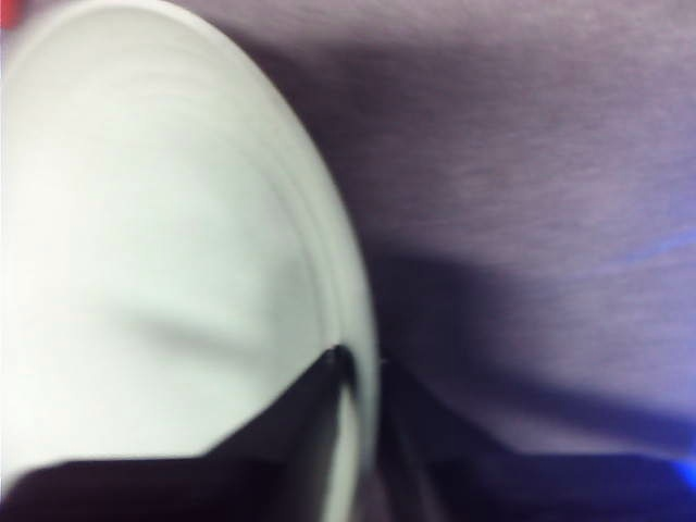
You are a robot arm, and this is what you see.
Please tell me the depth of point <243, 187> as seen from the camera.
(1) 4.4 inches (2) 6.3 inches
2
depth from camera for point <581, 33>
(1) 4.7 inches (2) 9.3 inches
1
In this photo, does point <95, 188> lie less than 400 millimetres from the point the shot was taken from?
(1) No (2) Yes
2
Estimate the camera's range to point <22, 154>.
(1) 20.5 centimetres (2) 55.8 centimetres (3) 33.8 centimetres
1
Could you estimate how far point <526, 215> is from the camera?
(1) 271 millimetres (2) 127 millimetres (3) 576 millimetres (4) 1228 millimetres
2
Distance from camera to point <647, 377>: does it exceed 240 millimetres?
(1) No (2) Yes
1
